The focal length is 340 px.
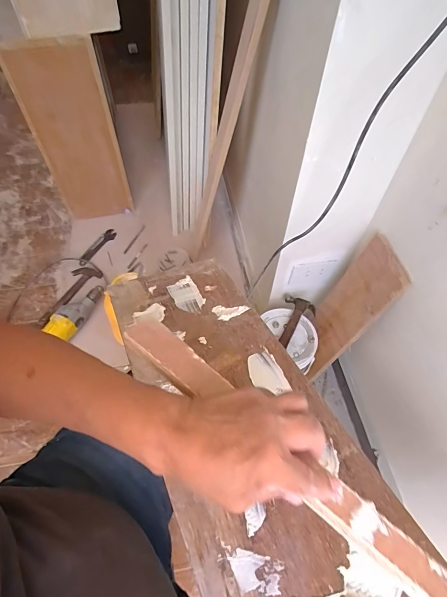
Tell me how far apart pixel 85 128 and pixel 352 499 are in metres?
1.371

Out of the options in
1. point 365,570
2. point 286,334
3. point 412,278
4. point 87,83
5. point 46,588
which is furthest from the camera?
point 87,83

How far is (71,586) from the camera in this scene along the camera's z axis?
0.257 m

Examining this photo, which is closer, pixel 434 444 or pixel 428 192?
pixel 428 192

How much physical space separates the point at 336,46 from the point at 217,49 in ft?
1.384

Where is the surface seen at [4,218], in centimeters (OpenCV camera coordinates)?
(-86.7, -31.5, 135.4)

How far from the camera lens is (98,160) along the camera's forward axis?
4.547ft

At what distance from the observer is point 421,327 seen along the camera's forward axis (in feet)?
2.150

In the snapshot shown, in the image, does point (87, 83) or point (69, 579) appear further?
point (87, 83)

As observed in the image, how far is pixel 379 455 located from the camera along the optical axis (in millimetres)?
857

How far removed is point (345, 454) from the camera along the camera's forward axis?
0.392 metres

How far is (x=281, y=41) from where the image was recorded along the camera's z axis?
717 millimetres

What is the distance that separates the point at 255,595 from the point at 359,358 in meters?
0.676

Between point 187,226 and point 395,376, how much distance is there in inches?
34.60

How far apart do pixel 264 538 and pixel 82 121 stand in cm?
133.5

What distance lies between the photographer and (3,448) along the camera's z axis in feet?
3.115

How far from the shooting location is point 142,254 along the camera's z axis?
1.284m

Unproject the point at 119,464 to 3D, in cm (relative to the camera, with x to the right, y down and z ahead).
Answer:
(-13.7, 21.9, 45.4)

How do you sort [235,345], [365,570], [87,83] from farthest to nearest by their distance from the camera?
[87,83]
[235,345]
[365,570]

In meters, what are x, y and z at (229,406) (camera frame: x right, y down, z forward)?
(0.005, 0.088, 0.279)

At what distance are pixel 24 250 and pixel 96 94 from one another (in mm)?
609

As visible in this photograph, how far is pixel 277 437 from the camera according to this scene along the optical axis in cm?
25.3

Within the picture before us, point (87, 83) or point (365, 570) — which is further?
point (87, 83)
